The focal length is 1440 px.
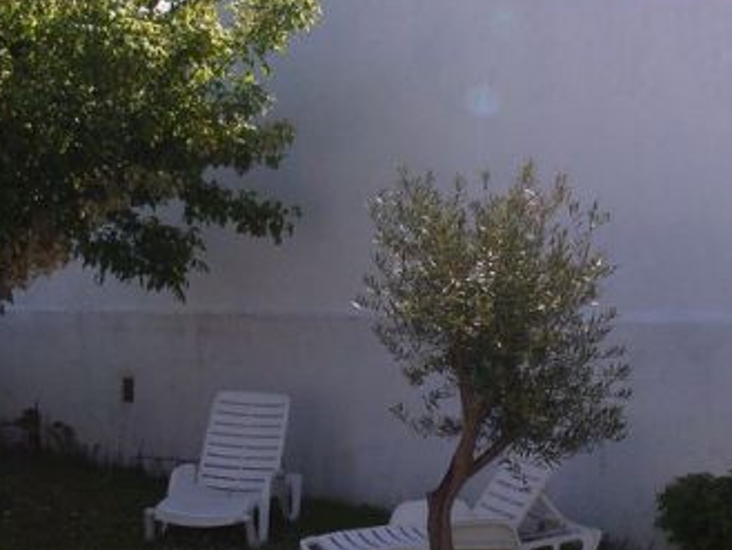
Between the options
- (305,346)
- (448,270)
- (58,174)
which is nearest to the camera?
(448,270)

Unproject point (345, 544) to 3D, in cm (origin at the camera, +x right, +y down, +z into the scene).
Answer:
(-14, 186, 990)

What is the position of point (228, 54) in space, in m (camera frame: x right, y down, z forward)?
(-1.07, -1.70, 11.17)

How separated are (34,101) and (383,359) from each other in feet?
12.8

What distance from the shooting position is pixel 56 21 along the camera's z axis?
10.2 metres

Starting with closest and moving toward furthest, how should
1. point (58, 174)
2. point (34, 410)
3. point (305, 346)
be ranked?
point (58, 174) < point (305, 346) < point (34, 410)

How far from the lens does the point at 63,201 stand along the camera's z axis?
37.0 feet

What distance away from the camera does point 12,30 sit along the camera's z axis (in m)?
10.4

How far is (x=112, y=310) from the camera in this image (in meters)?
15.7

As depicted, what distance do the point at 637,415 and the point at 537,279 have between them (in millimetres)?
2827

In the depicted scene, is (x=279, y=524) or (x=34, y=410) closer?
(x=279, y=524)

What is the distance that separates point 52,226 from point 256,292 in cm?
302

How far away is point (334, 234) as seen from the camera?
13.1m

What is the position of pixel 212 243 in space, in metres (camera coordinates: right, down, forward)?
(-1.53, -0.31, 14.41)

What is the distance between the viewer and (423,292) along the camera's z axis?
8.29 m

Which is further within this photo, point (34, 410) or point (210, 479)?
point (34, 410)

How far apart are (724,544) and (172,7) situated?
5.95 meters

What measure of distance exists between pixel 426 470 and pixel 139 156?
11.5ft

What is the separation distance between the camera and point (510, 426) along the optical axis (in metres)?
8.30

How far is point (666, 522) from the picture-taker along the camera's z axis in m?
9.80

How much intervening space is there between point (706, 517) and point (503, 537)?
144 cm

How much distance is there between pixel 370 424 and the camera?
494 inches
